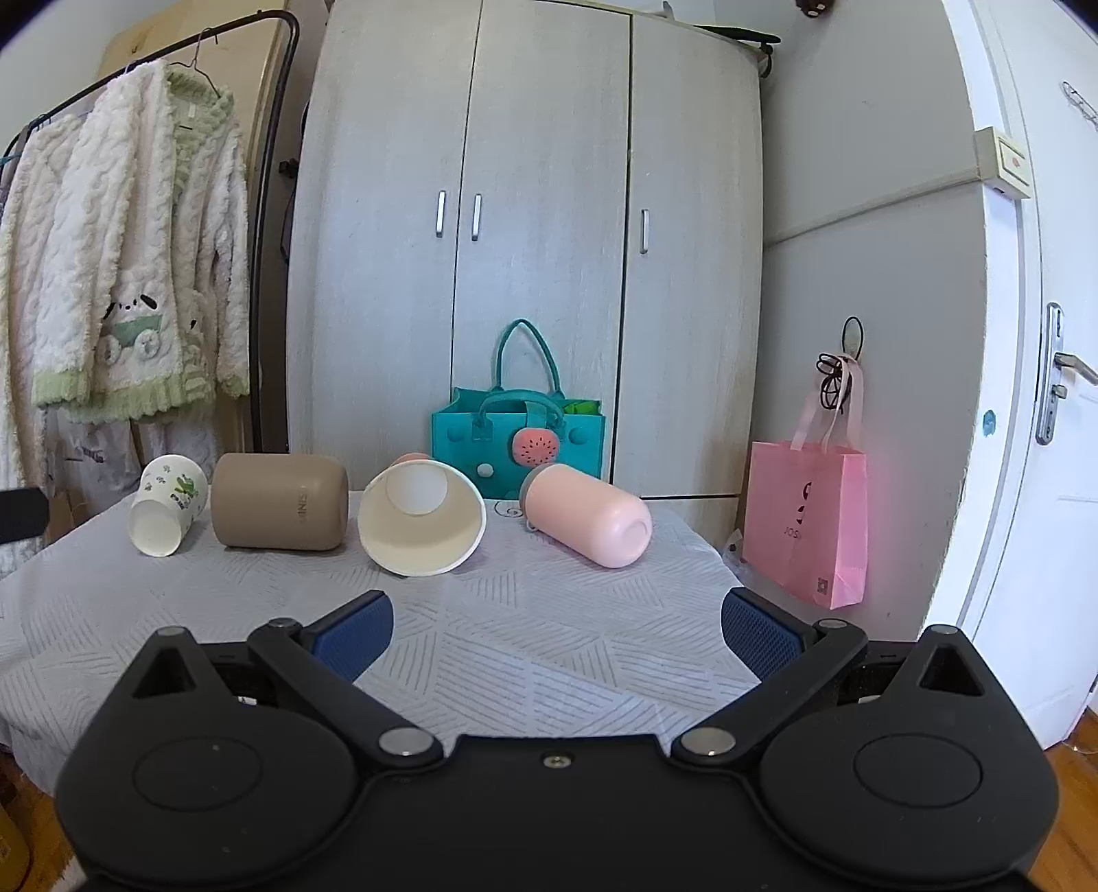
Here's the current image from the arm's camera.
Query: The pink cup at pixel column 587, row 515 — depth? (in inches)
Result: 14.8 inches.
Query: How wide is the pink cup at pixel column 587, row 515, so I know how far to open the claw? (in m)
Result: 0.056 metres.
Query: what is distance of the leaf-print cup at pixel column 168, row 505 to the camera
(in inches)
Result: 12.1 inches.
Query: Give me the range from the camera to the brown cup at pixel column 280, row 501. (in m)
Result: 0.325 metres.
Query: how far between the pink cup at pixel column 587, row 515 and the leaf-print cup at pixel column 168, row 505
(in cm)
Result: 32.3 centimetres.
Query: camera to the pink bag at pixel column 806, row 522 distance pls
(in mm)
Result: 799 millimetres.
